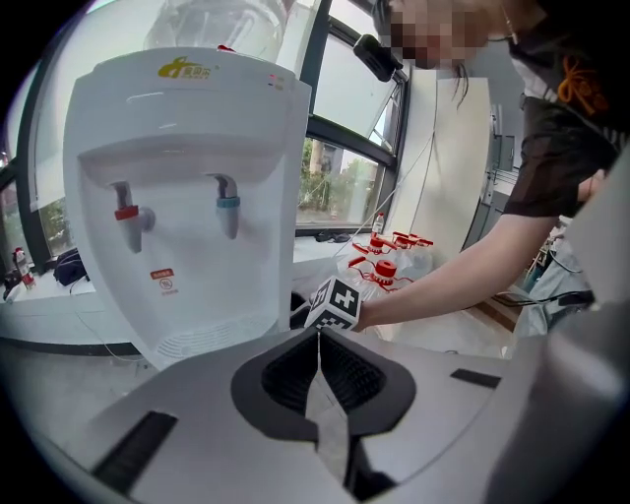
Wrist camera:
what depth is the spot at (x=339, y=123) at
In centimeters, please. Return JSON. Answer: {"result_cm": 75.1}
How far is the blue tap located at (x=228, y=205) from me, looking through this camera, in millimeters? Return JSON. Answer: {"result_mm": 137}
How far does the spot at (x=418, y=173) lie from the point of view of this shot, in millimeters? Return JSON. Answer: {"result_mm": 976}
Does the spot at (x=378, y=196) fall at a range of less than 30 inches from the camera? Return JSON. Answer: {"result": false}
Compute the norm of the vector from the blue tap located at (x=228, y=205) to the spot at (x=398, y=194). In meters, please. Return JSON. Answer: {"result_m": 1.388}
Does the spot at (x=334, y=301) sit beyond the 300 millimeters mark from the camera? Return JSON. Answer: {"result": false}
